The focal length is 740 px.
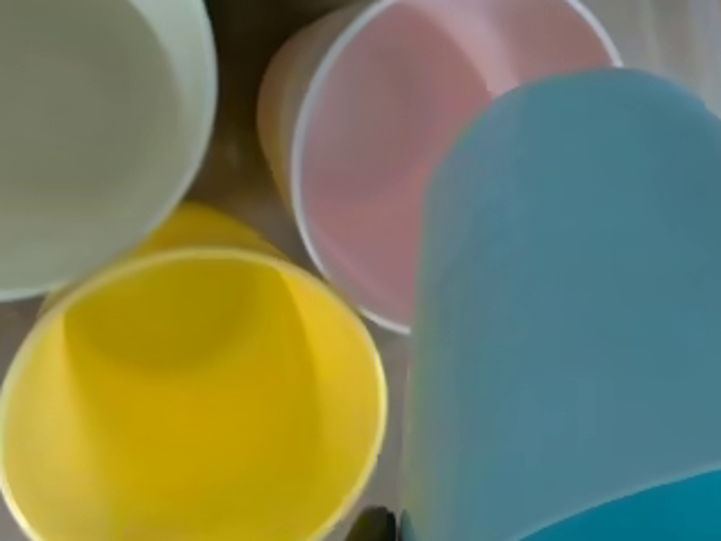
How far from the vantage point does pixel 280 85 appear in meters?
0.207

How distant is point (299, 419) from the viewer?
200mm

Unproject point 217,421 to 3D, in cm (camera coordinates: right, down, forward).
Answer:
(-4.0, 4.3, 21.2)

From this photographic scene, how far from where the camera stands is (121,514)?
0.178 meters

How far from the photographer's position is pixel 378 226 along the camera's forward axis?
24.1 centimetres

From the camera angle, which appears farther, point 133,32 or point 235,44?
point 235,44

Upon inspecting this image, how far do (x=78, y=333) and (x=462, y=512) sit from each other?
0.567 feet

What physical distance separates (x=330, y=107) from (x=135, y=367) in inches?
3.85

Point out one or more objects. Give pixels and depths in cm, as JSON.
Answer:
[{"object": "blue cup", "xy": [708, 394], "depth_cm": 6.9}]

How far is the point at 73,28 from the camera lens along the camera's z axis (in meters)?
0.202

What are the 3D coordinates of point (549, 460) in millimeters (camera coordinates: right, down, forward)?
(19, 19, 71)

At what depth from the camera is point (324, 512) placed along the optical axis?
17.3cm

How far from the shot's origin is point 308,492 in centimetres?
18.1

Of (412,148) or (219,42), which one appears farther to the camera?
(412,148)

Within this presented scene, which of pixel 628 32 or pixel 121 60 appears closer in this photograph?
pixel 121 60

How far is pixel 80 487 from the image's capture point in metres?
0.176

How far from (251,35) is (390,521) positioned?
0.556ft
